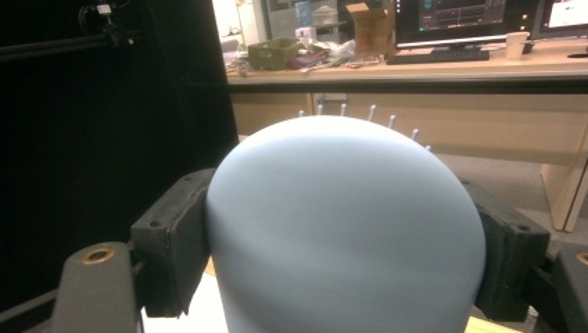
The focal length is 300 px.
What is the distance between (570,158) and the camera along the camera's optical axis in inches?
49.36

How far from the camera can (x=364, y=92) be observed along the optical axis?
101.8 cm

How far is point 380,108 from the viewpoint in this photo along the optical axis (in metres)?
1.545

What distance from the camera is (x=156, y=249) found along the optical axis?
0.223ft

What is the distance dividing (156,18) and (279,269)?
4.551ft

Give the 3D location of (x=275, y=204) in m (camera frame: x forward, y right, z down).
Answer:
(0.074, -0.004, 0.009)

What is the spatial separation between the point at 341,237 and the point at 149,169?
1.409 m

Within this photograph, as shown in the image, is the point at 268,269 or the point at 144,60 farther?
the point at 144,60

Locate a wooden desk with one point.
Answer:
(484,68)

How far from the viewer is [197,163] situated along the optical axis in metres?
1.495

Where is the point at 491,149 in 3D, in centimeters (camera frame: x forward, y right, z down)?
(138.6, 91.7, -7.9)

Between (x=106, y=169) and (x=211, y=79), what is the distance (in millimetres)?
562

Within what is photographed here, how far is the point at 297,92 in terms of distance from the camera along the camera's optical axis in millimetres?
1137

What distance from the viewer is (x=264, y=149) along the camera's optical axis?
7.6 cm

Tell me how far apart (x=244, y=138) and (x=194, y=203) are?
2.020 meters

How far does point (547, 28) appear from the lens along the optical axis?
1.346 m

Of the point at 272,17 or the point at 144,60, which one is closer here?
the point at 144,60

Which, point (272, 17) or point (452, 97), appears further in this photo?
point (272, 17)
